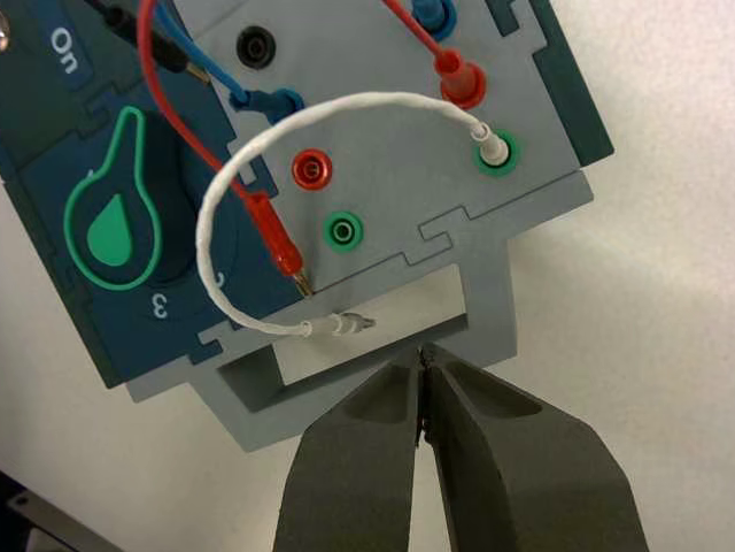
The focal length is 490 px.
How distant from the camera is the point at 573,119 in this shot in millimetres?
143

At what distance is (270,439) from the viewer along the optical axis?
0.645ft

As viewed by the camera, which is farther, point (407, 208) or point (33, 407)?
point (33, 407)

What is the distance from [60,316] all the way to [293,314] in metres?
0.23

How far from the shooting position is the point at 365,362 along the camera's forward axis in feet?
0.60

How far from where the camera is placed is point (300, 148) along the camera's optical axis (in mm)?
171

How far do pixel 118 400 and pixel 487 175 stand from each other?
28.9cm

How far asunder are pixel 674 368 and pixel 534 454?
18.5 centimetres

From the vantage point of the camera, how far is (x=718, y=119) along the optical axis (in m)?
0.20

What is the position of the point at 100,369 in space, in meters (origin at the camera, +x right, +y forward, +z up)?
(-0.116, 0.217, -0.041)

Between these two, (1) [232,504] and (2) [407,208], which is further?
(1) [232,504]

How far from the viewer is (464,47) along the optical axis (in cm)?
14.9

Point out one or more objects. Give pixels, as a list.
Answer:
- loose white wire (204, 236)
- grey handle (334, 397)

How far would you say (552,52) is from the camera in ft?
0.47

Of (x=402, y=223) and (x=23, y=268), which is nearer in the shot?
(x=402, y=223)

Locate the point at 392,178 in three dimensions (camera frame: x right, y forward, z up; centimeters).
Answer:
(0.8, 16.3, 3.2)

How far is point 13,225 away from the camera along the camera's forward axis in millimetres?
329

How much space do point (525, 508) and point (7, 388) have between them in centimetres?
40.6
